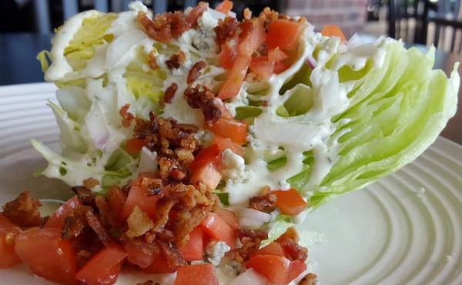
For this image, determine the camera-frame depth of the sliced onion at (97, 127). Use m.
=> roughly 0.302 m
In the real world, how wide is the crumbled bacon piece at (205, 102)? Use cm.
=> roughly 0.7 cm
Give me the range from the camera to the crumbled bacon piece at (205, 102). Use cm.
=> roughly 29.1 cm
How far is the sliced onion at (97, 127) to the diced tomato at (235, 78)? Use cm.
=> roughly 5.1 cm
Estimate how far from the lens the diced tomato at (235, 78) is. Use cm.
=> roughly 29.6 cm
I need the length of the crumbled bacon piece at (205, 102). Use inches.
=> roughly 0.6 in
